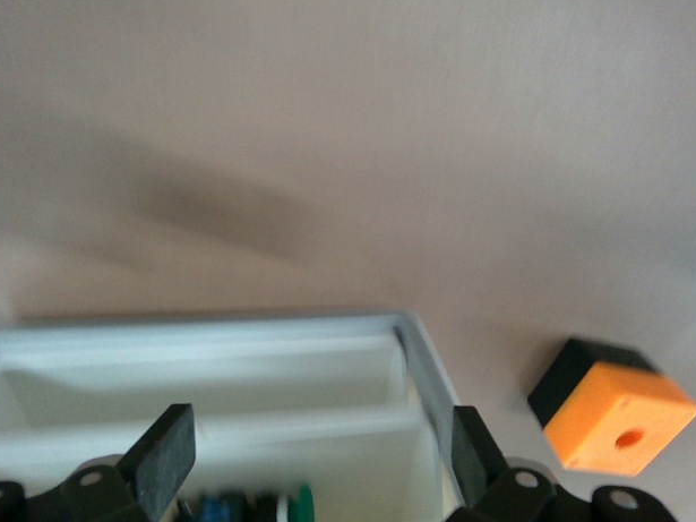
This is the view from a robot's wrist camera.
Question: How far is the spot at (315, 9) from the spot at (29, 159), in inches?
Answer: Approximately 6.7 in.

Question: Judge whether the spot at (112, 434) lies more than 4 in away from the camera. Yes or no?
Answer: Yes

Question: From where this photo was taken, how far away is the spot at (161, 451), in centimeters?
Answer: That's 12.7 cm.

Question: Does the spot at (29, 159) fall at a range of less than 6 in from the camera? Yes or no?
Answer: No

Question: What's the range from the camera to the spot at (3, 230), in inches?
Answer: Somewhere near 9.9 in.

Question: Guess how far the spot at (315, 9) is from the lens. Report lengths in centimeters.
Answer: 21.3 cm or so.

